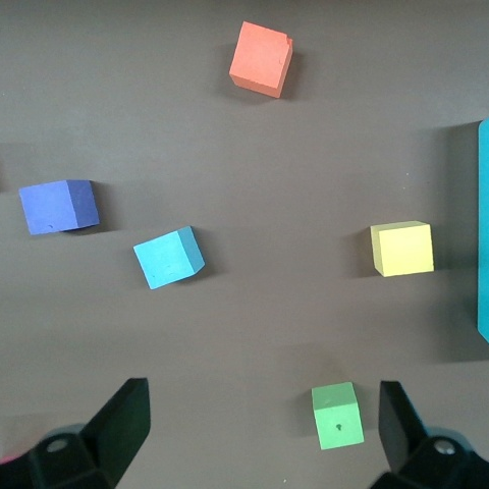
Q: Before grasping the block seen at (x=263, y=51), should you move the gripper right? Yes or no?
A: no
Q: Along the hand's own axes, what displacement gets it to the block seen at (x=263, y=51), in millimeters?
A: Shift 22 millimeters to the left, 251 millimeters up and 325 millimeters forward.
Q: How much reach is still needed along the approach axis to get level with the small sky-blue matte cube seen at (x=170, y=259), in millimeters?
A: About 331 millimeters, forward only.
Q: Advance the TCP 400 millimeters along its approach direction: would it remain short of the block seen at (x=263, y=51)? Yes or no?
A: no
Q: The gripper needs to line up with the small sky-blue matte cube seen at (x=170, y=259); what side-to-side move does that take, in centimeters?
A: About 14.0 centimeters to the left, I think.
